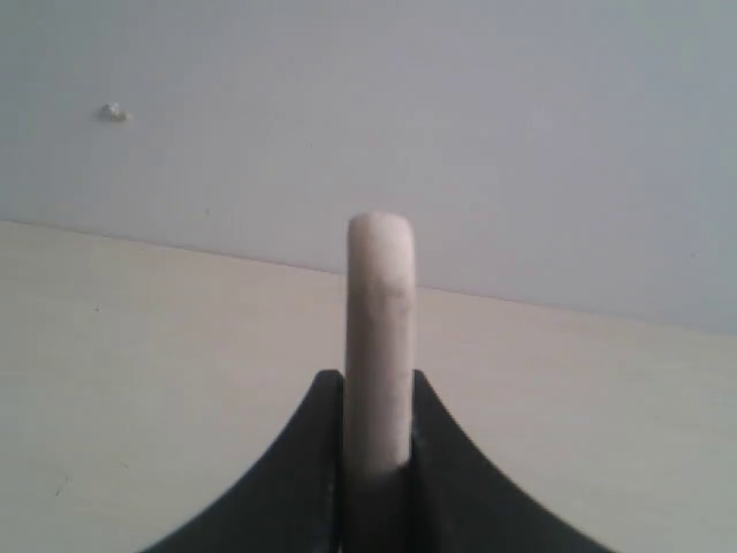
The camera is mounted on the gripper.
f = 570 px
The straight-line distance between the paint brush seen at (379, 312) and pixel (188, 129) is forty-six centimetres.
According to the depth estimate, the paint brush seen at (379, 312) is nine centimetres from the camera.
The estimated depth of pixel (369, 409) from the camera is nine centimetres.
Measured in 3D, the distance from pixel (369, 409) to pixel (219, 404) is thirty-two centimetres.
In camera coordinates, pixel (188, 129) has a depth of fifty centimetres.
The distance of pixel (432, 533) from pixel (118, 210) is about fifty-three centimetres.
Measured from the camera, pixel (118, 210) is fifty-four centimetres away.
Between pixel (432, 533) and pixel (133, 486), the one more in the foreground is pixel (432, 533).
